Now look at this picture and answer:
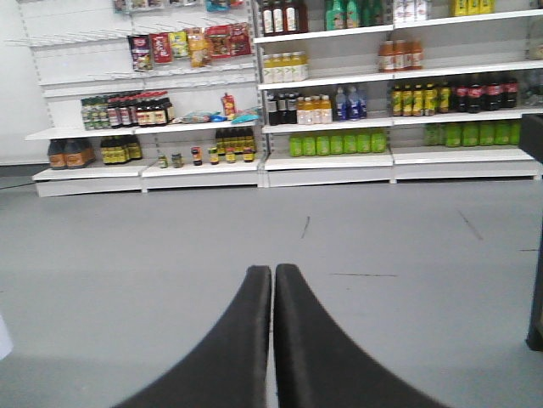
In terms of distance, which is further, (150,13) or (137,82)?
(137,82)

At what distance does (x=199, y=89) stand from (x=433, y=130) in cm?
174.6

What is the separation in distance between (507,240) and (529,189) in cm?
74.1

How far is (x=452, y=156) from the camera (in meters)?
2.774

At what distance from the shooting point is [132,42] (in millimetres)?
3087

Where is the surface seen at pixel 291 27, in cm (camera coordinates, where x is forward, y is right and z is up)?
(269.0, 14.2, 104.7)

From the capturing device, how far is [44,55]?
3.284 metres

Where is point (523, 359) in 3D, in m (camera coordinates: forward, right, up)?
(1.302, 0.785, -0.515)

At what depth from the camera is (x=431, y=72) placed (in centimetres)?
267.2

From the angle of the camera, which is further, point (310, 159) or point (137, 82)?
point (137, 82)

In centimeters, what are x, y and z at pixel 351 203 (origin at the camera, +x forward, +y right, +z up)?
(257.3, 50.5, -7.3)

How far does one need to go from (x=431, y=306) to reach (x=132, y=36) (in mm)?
2680

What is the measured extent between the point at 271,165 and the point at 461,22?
5.138 ft

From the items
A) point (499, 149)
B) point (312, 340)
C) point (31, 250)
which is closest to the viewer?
point (312, 340)

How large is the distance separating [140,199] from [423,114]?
2.043 meters

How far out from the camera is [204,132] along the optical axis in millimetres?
3300

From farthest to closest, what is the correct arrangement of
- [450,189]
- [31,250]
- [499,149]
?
[499,149] → [450,189] → [31,250]

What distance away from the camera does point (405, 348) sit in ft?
4.551

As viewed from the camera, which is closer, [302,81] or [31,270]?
[31,270]

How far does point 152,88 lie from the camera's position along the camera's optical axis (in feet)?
10.737

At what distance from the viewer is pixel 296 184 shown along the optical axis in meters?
2.958

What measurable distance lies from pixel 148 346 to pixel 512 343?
1226 millimetres

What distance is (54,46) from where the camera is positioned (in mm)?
3244
